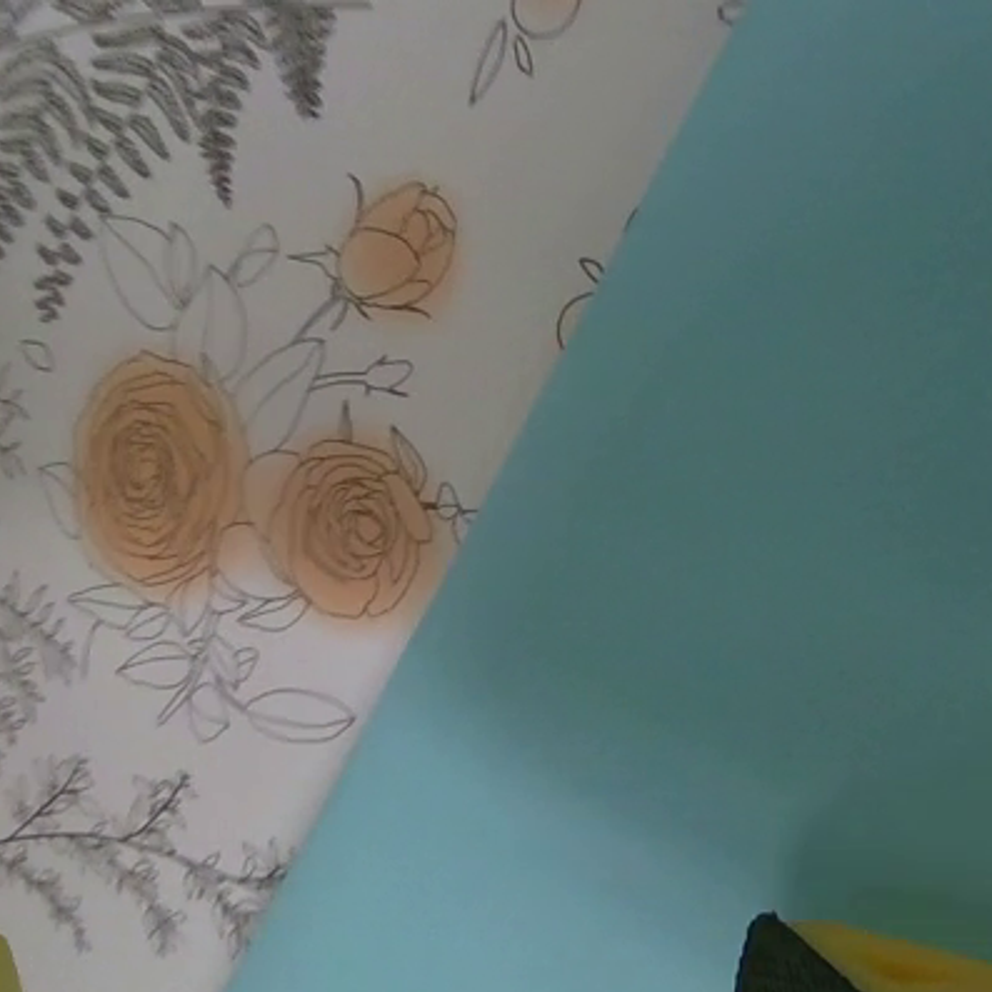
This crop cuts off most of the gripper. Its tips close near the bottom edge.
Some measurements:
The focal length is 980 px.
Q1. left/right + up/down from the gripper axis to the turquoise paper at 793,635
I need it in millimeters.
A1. right: 47 / up: 21

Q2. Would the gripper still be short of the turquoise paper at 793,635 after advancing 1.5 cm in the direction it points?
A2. yes

